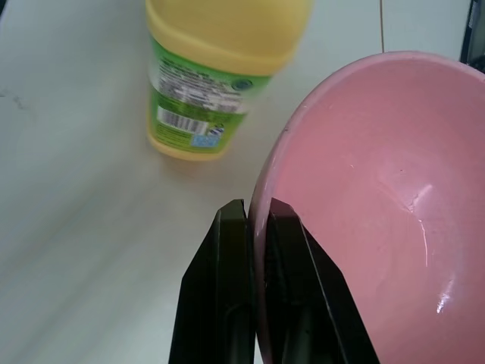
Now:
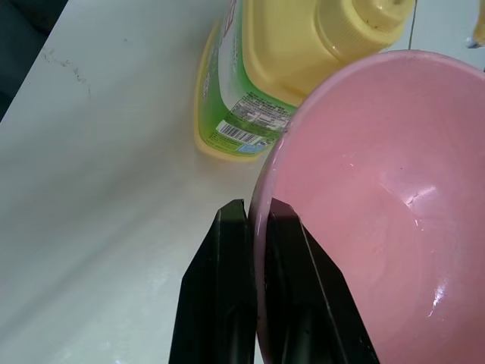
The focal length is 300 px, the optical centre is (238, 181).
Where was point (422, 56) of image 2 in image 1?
moved
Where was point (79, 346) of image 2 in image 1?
out of view
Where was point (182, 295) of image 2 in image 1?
on the gripper
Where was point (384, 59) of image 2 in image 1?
moved
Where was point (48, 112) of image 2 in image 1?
out of view
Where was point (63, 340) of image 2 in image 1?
out of view
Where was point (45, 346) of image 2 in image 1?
out of view
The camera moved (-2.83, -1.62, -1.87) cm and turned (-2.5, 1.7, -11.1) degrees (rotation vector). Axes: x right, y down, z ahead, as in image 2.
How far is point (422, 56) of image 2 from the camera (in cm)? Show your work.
Match in image 1: it moved, so can't triangulate
Depth by eye ≈ 9.6 cm
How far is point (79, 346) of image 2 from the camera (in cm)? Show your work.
Match in image 1: out of view, so can't triangulate
Depth by eye ≈ 19.7 cm
